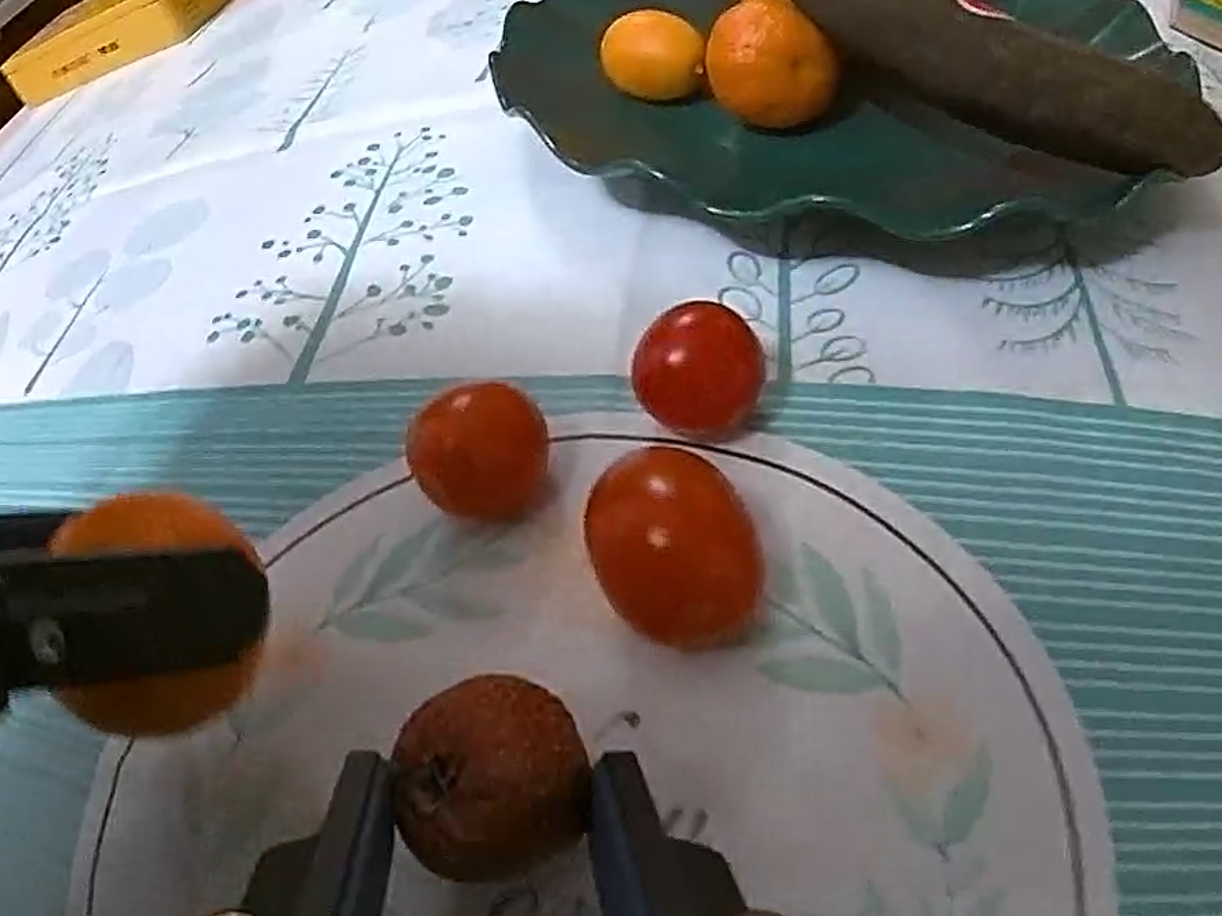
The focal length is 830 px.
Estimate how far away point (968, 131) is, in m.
0.195
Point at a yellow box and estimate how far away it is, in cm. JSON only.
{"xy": [125, 23], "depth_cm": 45.7}
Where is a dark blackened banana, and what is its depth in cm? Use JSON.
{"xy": [989, 60], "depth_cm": 15.0}
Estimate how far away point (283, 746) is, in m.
0.163
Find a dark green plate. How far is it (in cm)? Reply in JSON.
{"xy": [1044, 187], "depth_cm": 16.3}
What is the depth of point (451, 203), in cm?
24.5
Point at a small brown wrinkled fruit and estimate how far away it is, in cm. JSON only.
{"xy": [491, 777], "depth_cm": 11.6}
